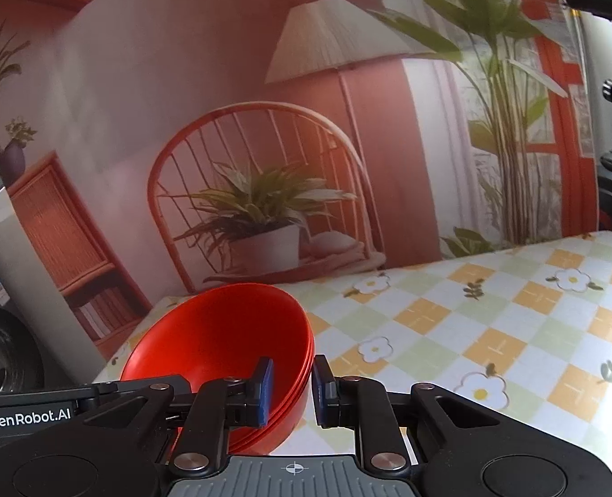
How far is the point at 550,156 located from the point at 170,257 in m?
0.796

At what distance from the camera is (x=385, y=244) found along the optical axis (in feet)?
2.094

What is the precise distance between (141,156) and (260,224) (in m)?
0.260

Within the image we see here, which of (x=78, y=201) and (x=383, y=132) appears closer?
(x=383, y=132)

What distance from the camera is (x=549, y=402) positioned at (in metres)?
0.225

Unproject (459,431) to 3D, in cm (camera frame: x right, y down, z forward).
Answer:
(3.4, 3.9, 6.0)

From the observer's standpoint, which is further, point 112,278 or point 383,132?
point 112,278

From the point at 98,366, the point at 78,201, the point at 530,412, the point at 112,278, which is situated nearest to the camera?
the point at 530,412

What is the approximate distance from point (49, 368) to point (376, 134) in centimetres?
152.1

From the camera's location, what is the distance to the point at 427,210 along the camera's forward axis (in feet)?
1.950

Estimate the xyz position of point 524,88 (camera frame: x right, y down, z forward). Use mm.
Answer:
(396, -302, 461)

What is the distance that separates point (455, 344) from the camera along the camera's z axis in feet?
1.108

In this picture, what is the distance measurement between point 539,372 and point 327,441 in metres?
0.226

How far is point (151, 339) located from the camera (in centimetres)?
17.5

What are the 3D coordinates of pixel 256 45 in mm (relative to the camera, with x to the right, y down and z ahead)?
(-73, -328, 462)

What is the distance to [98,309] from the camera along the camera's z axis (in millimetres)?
697

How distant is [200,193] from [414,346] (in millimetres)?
447

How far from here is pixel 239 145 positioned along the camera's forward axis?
0.546m

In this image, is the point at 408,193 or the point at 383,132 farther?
the point at 408,193

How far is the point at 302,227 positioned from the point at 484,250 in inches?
14.41

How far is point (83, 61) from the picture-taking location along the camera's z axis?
17.57 inches

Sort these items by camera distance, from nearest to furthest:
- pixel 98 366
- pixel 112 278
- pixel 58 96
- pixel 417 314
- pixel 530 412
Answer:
pixel 530 412 → pixel 417 314 → pixel 58 96 → pixel 112 278 → pixel 98 366

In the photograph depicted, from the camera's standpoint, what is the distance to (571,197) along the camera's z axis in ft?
1.693
